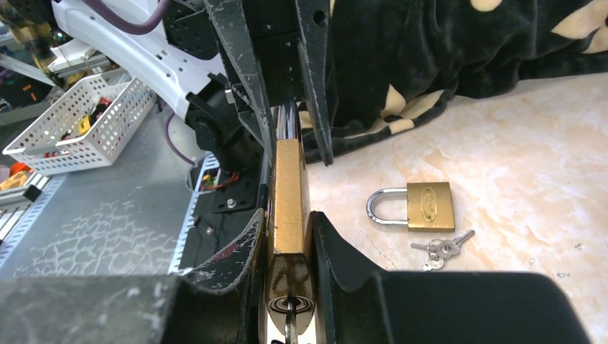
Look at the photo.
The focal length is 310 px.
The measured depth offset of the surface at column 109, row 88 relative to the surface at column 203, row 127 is 40 cm.
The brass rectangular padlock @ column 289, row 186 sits 10 cm from the camera.
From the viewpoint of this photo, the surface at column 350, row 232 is 39 cm away.
